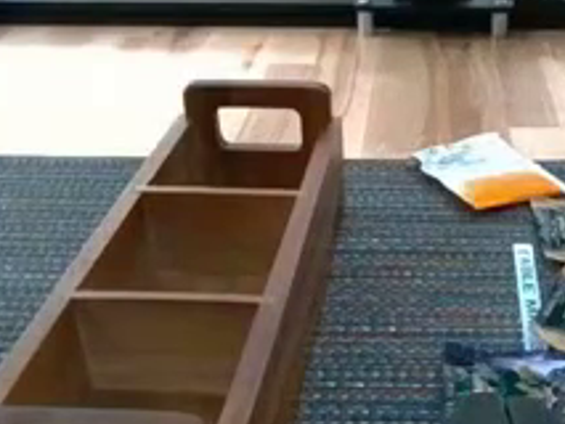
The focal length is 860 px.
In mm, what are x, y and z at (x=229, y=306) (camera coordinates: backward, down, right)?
(-293, 32, -17)

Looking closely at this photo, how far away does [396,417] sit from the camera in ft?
0.992

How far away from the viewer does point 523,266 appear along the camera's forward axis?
0.384 meters

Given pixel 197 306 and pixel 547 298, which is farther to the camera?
pixel 547 298

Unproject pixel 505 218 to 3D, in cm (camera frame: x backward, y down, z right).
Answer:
(-42.3, 0.3, 11.2)

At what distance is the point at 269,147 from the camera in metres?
0.435

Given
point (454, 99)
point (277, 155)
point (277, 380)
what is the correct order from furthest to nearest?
point (454, 99) → point (277, 155) → point (277, 380)

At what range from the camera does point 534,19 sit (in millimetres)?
696

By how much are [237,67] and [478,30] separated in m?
0.203

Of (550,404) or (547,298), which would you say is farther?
(547,298)

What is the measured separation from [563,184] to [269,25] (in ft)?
1.178

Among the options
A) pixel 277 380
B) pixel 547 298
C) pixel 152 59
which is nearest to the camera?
pixel 277 380

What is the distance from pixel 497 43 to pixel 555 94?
118 mm

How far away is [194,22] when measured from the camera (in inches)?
29.42

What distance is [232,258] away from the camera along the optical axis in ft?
1.218

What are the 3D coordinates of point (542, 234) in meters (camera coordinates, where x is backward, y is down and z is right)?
(-0.405, 0.010, 0.126)

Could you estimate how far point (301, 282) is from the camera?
32.0cm

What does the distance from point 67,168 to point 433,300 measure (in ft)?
0.785

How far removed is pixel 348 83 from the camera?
608 mm

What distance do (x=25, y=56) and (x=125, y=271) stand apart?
0.386 metres

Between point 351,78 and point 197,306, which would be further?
point 351,78

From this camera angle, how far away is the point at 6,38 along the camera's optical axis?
2.395 ft

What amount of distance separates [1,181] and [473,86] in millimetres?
303
